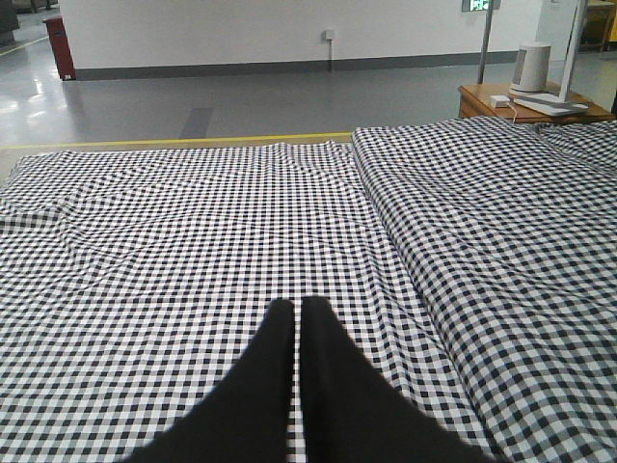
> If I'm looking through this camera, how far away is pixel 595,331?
around 62.1 centimetres
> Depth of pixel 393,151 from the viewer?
around 126.8 centimetres
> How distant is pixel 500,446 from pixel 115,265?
around 73.4 centimetres
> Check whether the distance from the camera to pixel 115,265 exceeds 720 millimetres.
yes
